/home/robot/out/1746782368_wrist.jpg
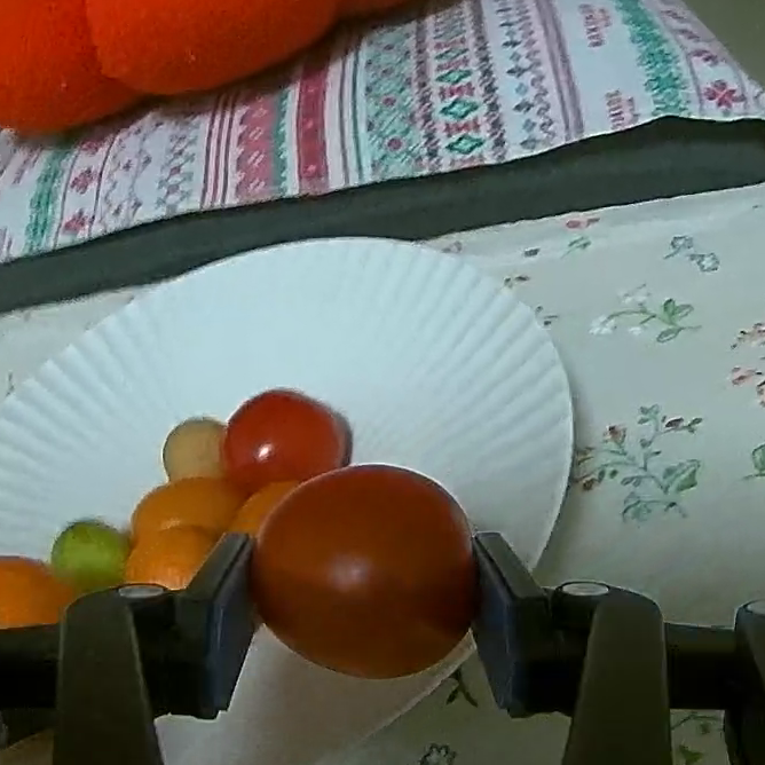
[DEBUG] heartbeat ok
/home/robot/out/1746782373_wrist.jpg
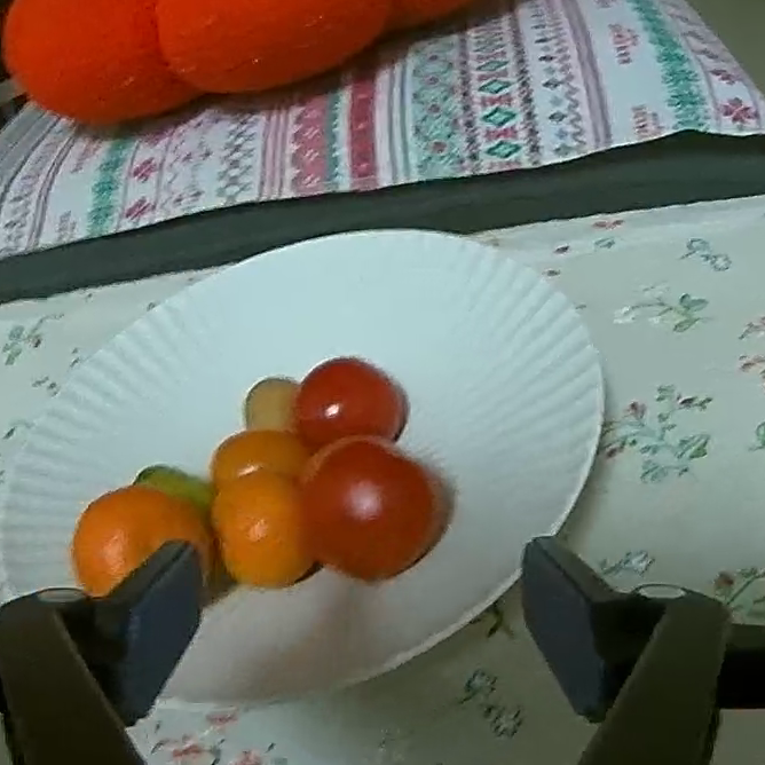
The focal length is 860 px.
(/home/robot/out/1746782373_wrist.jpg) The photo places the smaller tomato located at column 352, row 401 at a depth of 291 mm.
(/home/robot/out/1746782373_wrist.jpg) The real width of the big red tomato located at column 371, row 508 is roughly 43 mm.
